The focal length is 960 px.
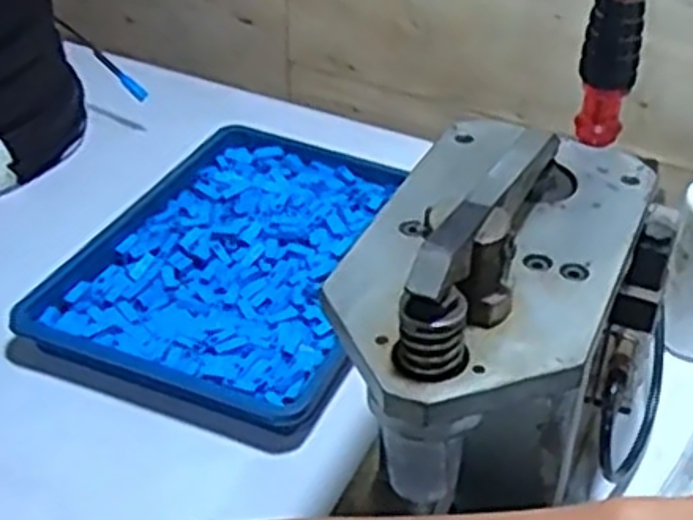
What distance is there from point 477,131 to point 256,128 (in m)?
0.400

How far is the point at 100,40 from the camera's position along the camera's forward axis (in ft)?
3.994

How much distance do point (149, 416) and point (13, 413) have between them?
0.092 m

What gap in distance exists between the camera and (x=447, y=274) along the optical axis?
1.325 ft

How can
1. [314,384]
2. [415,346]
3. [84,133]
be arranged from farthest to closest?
[84,133] → [314,384] → [415,346]

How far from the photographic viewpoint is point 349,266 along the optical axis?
48.7 centimetres

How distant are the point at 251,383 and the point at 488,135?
0.253 m

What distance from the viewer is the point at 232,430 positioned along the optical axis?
685 mm

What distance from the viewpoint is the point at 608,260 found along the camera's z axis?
49.1 cm

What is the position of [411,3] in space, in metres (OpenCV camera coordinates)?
(0.073, -0.275, 1.052)

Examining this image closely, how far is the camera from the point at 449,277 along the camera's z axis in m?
0.405

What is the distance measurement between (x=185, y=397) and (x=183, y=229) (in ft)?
0.600

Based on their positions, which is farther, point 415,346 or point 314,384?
point 314,384

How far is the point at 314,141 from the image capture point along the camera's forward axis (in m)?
0.947

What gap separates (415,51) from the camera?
108.9 cm

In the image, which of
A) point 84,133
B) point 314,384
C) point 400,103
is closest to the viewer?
point 314,384

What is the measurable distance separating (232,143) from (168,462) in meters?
0.352

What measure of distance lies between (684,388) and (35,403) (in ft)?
1.579

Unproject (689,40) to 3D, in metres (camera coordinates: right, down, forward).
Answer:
(0.339, -0.218, 0.921)

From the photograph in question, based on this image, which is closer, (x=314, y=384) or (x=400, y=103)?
(x=314, y=384)

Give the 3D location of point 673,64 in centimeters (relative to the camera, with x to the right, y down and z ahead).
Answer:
(33.3, -20.0, 94.9)

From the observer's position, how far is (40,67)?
925 mm
